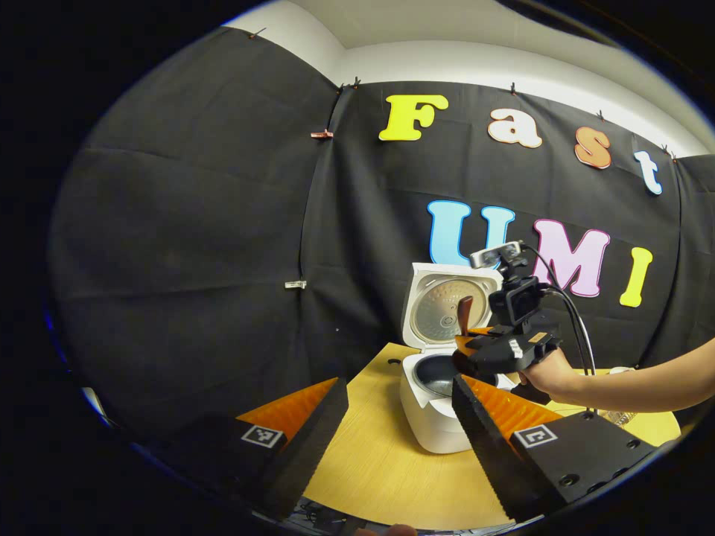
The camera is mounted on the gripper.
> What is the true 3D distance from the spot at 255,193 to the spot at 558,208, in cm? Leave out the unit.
110.4
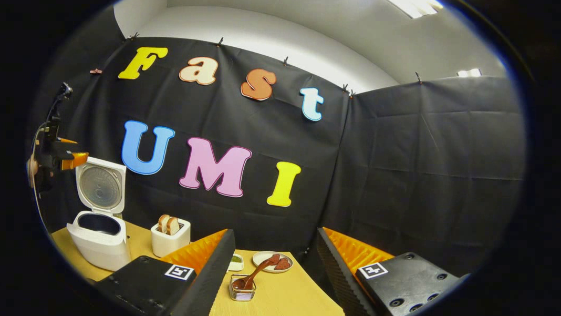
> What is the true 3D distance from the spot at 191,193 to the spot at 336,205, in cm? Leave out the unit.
94.2
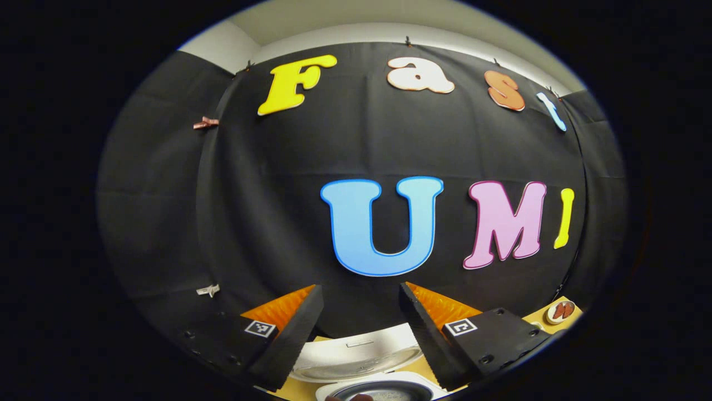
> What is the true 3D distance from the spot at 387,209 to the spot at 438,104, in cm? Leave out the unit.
40.2
